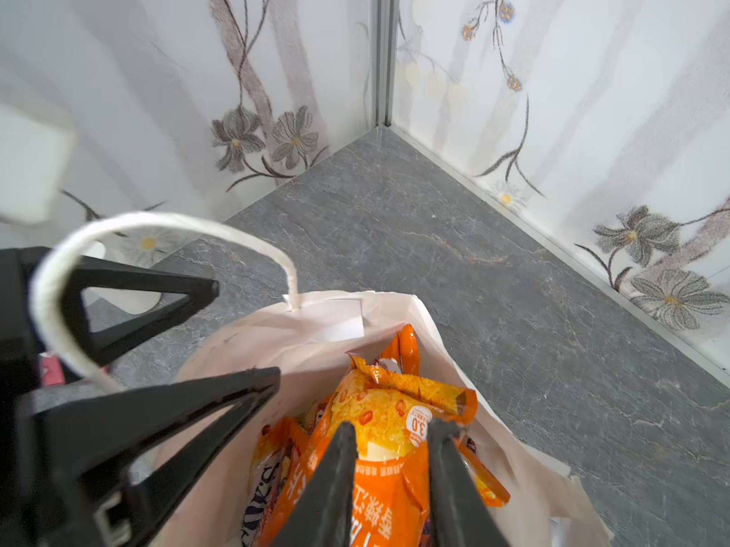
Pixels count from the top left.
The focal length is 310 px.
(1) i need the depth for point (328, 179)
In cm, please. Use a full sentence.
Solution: The z-distance from the camera to point (328, 179) is 56.9 centimetres.
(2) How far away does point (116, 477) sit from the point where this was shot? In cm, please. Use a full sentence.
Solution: The distance between the lens and point (116, 477) is 10.2 centimetres.
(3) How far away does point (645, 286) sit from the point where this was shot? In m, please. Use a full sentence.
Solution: The range from the camera to point (645, 286) is 0.446 metres.
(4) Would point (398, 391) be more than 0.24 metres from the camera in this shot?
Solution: no
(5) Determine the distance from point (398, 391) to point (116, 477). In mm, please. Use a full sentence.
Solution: Measured in 3D, the distance from point (398, 391) to point (116, 477) is 129 millimetres.
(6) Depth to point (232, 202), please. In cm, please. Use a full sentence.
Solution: Along the camera's viewing axis, point (232, 202) is 56.8 centimetres out.
